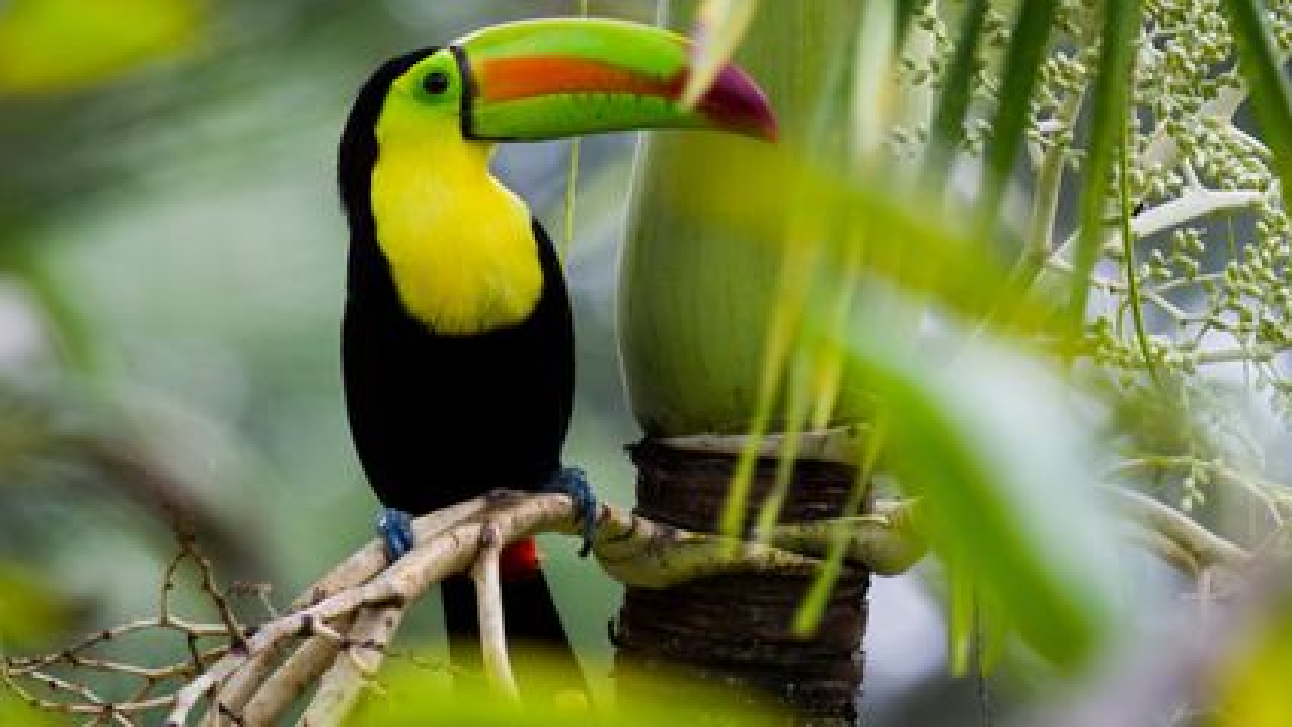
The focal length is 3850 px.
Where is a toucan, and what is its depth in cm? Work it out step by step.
Position in the image: (484, 269)
Opposite edges: (454, 658), (545, 19)
Size in the image = √((545 − 454)² + (658 − 19)²) = 645 px
True size ≈ 29.0 cm
Depth = focal length × true size ÷ size in the image = 3850 × 29.0 ÷ 645 = 173.1 cm
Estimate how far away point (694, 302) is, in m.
1.354
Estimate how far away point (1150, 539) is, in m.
1.328
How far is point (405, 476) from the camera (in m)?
1.804
